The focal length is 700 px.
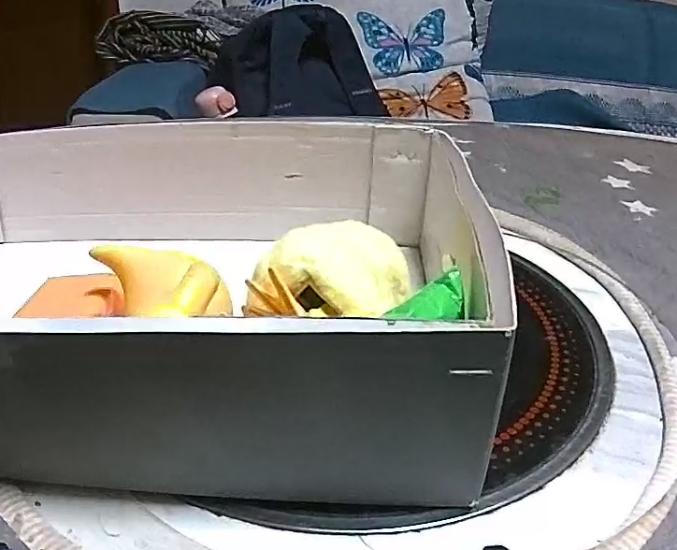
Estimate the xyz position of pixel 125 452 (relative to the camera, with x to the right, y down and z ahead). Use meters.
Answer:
(-0.065, 0.054, 0.203)

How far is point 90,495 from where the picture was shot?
0.704ft

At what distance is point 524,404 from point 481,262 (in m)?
0.070

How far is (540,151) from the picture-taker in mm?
522

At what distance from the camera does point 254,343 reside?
0.595 feet

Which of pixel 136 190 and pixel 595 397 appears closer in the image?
pixel 595 397

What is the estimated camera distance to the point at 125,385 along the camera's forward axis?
18.8 cm

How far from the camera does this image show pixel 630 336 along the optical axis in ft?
0.998

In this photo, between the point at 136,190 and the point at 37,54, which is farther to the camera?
the point at 37,54

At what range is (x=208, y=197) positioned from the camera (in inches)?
14.11

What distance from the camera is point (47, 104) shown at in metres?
2.215

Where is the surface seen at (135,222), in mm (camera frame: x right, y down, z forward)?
(-108, -30, 364)

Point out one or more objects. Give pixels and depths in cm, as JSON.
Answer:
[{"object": "round cooktop inset", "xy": [572, 381], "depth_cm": 27.6}, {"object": "pale yellow plush", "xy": [338, 267], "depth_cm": 24.3}, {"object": "grey cardboard box", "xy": [105, 408], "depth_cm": 19.3}, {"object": "orange block", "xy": [58, 297], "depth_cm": 27.5}, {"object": "yellow-orange toy", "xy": [165, 281], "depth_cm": 24.2}]

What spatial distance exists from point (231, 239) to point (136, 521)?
0.188 metres

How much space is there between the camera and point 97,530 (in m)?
0.201

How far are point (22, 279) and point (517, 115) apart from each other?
5.066 ft

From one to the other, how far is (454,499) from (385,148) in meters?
0.189
